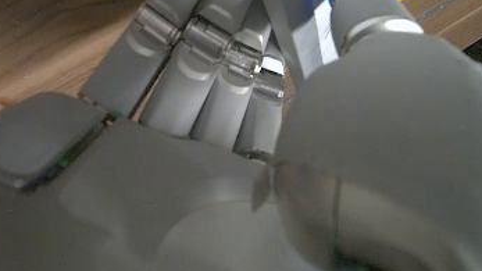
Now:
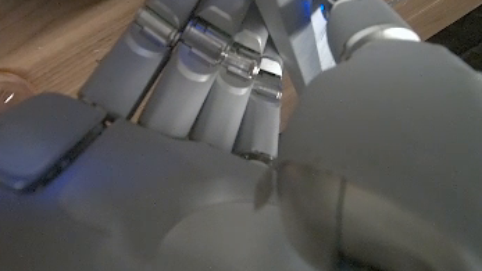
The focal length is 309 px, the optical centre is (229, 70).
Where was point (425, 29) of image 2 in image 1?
hidden
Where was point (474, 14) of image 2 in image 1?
[477, 46]
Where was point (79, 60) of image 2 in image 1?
[70, 89]
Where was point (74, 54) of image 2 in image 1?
[64, 83]
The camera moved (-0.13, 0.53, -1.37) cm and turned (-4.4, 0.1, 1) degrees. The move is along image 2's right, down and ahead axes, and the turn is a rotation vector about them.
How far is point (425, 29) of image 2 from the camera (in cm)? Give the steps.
Same point in image 1: hidden, so can't triangulate
Depth by eye: about 70.3 cm
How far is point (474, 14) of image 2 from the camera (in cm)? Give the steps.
Same point in image 1: (477, 46)
Lens distortion: small
Without the rotation = (477, 46) rotated by (4.4, -0.1, -1) degrees = (478, 18)
Disparity in x = 478 - 474 = 4 px, too small to triangulate
Depth by eye: about 75.9 cm
